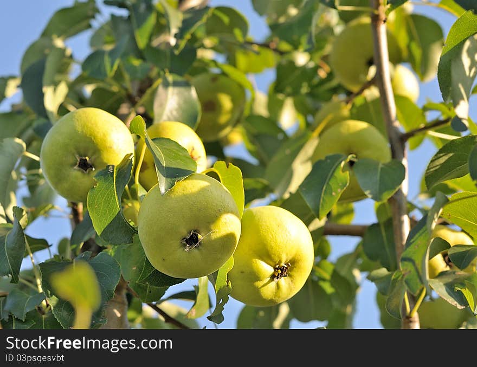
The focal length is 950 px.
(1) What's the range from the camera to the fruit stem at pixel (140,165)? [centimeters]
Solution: ~64.6 centimeters
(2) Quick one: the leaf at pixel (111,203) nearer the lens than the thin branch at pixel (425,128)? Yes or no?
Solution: Yes
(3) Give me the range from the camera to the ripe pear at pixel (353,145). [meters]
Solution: ~0.795 meters
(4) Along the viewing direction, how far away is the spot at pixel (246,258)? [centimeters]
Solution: ~63.4 centimeters
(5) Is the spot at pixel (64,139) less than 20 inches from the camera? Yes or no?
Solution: No
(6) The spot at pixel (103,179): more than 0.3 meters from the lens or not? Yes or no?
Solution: Yes
